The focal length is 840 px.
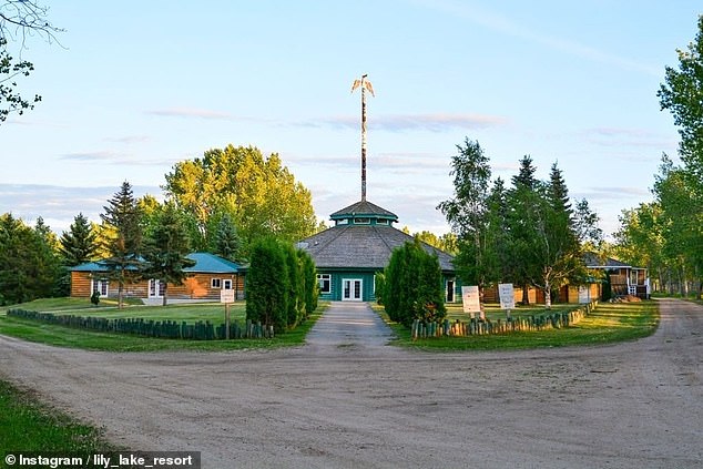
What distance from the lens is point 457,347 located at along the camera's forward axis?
24672 millimetres

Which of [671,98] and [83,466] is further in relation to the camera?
[671,98]

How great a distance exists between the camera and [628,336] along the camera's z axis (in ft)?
92.9

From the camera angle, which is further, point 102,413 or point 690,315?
point 690,315

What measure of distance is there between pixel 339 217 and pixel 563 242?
125 ft

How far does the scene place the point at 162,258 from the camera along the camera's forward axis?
5550 cm

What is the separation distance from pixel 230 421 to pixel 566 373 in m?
9.11

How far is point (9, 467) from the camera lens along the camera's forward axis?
27.5ft

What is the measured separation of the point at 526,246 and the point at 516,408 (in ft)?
89.7

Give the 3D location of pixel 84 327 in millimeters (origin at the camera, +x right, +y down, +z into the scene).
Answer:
(-10837, 3785, 34125)

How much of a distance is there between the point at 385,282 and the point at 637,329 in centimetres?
1835

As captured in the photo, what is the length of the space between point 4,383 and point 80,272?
51.2m

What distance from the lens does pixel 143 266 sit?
182 feet

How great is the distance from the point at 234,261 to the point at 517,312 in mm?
38447

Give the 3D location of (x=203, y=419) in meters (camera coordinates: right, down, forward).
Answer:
(-2.11, 2.64, 11.98)

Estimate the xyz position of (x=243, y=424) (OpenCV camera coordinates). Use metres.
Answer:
(-1.50, 2.63, 11.63)

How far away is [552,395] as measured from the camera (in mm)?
14766

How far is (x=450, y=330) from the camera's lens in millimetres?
27859

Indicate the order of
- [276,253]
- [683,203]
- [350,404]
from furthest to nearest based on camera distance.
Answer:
[683,203] → [276,253] → [350,404]

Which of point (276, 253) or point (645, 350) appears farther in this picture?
point (276, 253)

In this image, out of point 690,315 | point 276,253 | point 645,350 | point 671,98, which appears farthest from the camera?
point 690,315

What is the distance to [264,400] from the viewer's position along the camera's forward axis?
14.0m

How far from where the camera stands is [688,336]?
29750 millimetres
